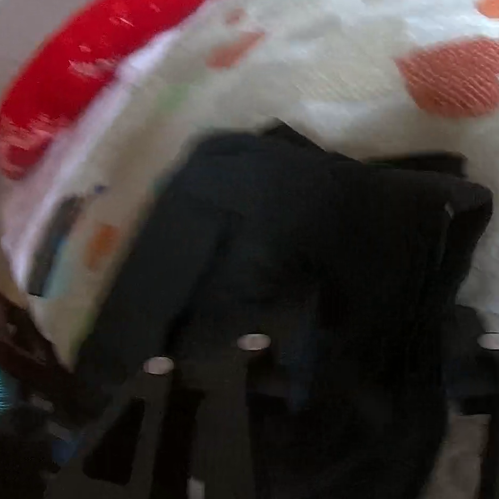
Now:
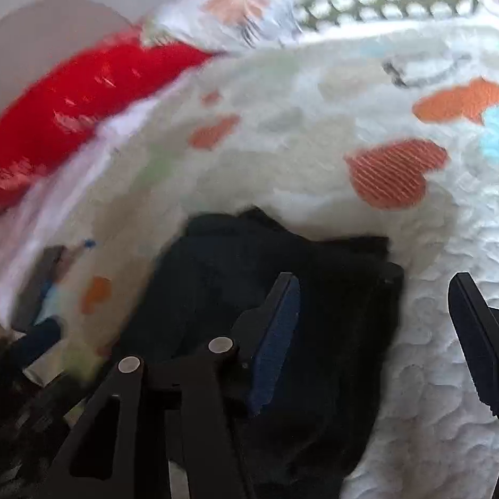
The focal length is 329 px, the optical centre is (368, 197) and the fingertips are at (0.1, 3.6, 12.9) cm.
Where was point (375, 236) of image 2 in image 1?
[443, 153]
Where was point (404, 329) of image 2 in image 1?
[487, 289]
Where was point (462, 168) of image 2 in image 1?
out of view
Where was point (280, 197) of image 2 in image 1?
[313, 109]
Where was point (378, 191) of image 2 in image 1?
[441, 96]
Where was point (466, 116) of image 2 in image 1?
out of view
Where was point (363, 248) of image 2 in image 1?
[428, 170]
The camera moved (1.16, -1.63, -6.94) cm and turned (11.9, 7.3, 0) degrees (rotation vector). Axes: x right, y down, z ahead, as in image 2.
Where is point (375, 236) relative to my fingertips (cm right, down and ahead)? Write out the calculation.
In image 1: (443, 153)
Lens distortion: small
With the camera's turn undone = (443, 153) rotated by (-11.9, -7.3, 0) degrees = (399, 222)
Shift in x = 399 - 375 = 24 px
Pixels from centre = 399 - 368 = 31 px
Depth = (focal length · move right - pixels from centre · move ahead) / shift = (329 · 1.16 - 31 · (-6.94)) / 24 = (381.64 - (-215.14)) / 24 = 596.78 / 24 = 24.9 cm
Right of the camera = (x - centre x) · depth / focal length = (375 - 368) · 24.9 / 329 = 0.5 cm
Down from the camera = (y - centre y) · depth / focal length = (236 - 197) · 24.9 / 329 = 3.0 cm
Offset = (right, down, depth) - fingertips = (0.5, 3.0, 24.9) - (0.1, 3.6, 12.9) = (0.4, -0.6, 12.0) cm
Between the fingers? no
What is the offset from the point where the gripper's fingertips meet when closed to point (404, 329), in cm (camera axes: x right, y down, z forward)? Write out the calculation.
In image 1: (487, 289)
Lens distortion: too large to triangulate
Estimated depth ≈ 19.7 cm
Right of the camera ≈ 2.3 cm
Down from the camera ≈ 8.5 cm
Offset = (right, down, depth) - fingertips = (2.3, 8.5, 19.7) - (0.1, 3.6, 12.9) = (2.2, 4.9, 6.8) cm
Between the fingers? no
